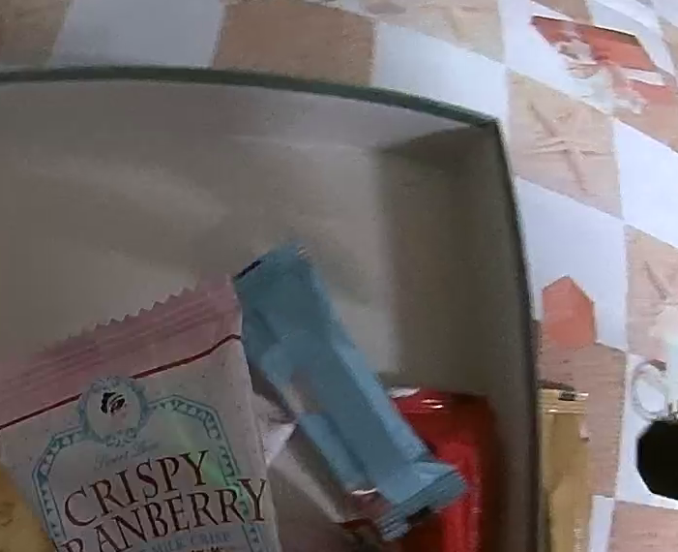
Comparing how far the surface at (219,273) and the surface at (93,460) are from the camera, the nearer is the surface at (93,460).
